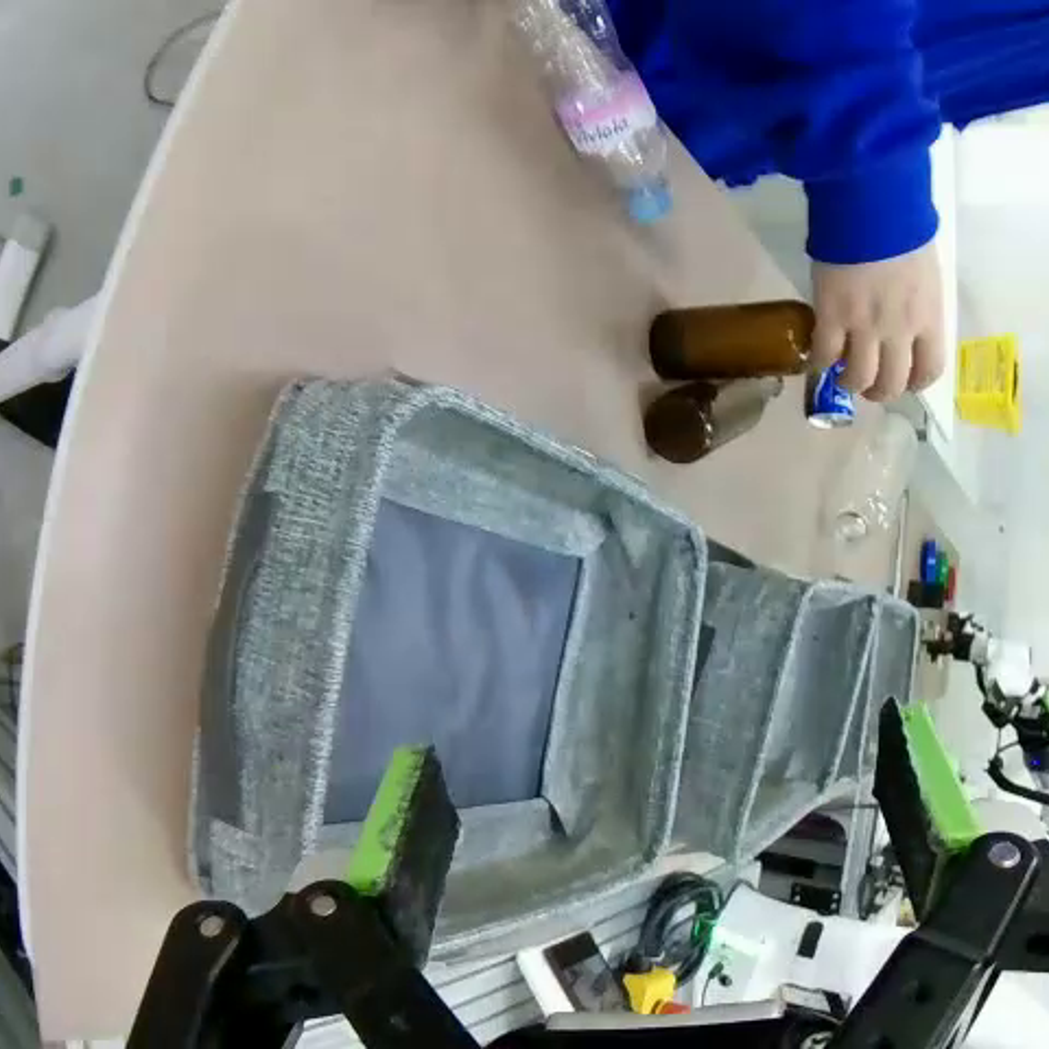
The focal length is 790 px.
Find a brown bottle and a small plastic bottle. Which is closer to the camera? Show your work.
Brown bottle: pixel (748, 339), depth ≈ 52.5 cm
Small plastic bottle: pixel (608, 119), depth ≈ 43.0 cm
Depths: 43.0 < 52.5
Closer to the camera: small plastic bottle
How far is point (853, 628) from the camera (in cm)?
77.2
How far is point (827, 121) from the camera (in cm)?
38.9
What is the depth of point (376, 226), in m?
0.35
